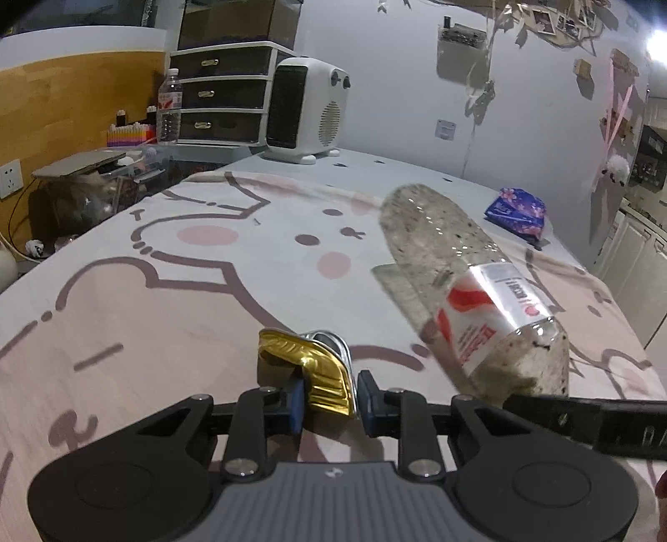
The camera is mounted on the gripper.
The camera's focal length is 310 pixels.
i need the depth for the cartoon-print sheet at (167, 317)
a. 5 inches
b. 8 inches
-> b
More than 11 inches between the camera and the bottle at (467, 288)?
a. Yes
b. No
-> b
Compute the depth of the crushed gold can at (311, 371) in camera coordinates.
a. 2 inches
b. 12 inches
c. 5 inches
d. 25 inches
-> c
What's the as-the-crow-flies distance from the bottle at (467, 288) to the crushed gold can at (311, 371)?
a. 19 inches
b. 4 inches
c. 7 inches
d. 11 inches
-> b
